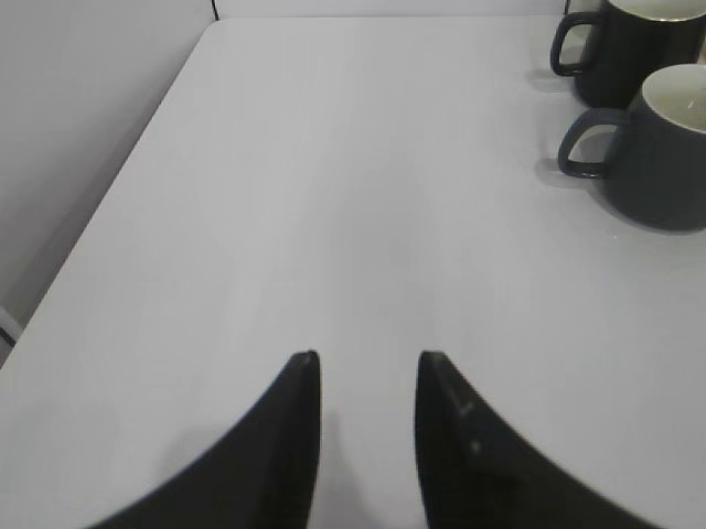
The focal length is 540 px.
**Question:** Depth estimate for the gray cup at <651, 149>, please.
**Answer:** about 34.6cm

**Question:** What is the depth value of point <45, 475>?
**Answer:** about 29.0cm

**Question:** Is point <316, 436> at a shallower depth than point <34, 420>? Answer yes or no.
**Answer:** yes

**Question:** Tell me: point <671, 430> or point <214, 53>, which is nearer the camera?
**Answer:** point <671, 430>

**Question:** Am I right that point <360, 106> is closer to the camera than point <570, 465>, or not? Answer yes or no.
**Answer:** no

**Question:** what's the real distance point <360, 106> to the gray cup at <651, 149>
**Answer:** about 24.8cm

